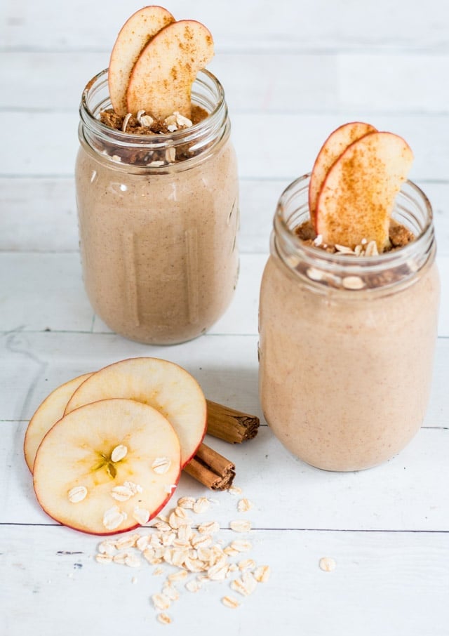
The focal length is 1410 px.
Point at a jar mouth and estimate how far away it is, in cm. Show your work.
Location: (353, 264)
Edge pixels: (271, 239), (433, 243)
Size in pixels = sqrt((433 - 271)^2 + (243 - 239)^2) = 162 px
True size: about 7.0 cm
Distance from the camera = focal length * true size / size in pixels = 1410 * 7.0 / 162 = 60.9 cm
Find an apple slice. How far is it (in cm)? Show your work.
Location: (107, 466)
Edge pixels: (37, 498), (176, 435)
Size in pixels = sqrt((176 - 37)^2 + (498 - 435)^2) = 153 px
True size: about 7.1 cm
Distance from the camera = focal length * true size / size in pixels = 1410 * 7.1 / 153 = 65.4 cm
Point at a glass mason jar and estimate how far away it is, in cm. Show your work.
Location: (347, 339)
Edge pixels: (339, 469), (406, 183)
Size in pixels = sqrt((406 - 339)^2 + (469 - 183)^2) = 294 px
True size: about 13.2 cm
Distance from the camera = focal length * true size / size in pixels = 1410 * 13.2 / 294 = 63.3 cm
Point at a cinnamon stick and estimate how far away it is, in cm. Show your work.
Location: (231, 423)
Edge pixels: (208, 414), (257, 433)
Size in pixels = sqrt((257 - 208)^2 + (433 - 414)^2) = 53 px
True size: about 2.6 cm
Distance from the camera = focal length * true size / size in pixels = 1410 * 2.6 / 53 = 69.2 cm
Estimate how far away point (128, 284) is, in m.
0.724
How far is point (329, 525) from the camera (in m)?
0.669
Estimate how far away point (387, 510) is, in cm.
67.4
